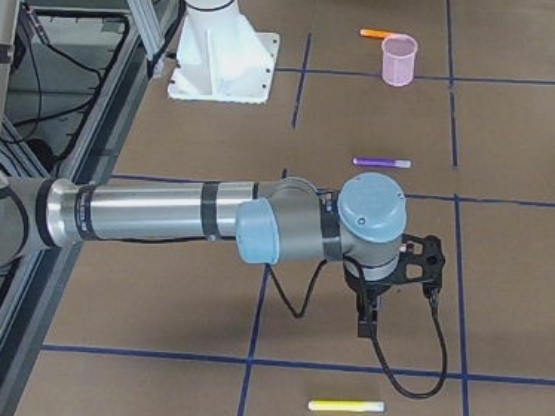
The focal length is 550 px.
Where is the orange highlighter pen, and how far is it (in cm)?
(364, 31), 157.3 cm
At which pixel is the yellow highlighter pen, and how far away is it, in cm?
(358, 406), 97.0 cm
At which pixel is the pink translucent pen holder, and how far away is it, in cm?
(398, 57), 139.5 cm
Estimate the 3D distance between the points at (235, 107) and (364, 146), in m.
0.352
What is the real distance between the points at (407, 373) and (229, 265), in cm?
42.4
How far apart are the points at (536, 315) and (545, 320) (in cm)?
1.8
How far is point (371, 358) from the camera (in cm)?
102.9
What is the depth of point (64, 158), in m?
2.248
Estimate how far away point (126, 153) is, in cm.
131.2
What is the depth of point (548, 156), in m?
1.314
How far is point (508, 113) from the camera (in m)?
1.398
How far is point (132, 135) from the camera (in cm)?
134.6
